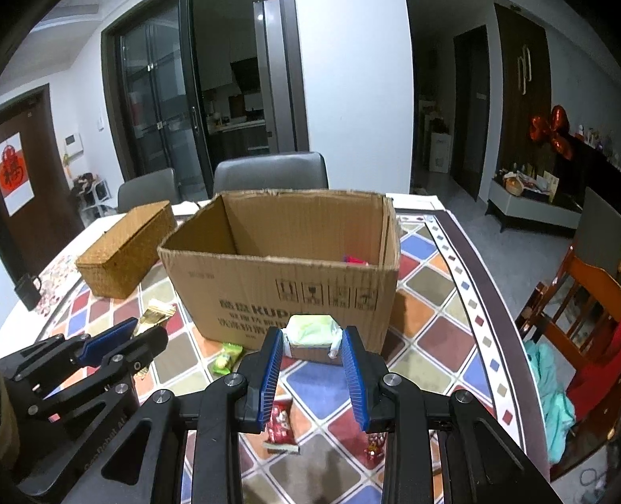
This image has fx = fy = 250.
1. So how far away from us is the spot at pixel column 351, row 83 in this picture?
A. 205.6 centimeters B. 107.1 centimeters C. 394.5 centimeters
B
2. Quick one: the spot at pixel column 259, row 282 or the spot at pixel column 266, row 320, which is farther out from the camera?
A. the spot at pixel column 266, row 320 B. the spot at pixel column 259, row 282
A
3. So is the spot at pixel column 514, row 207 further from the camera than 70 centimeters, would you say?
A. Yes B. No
A
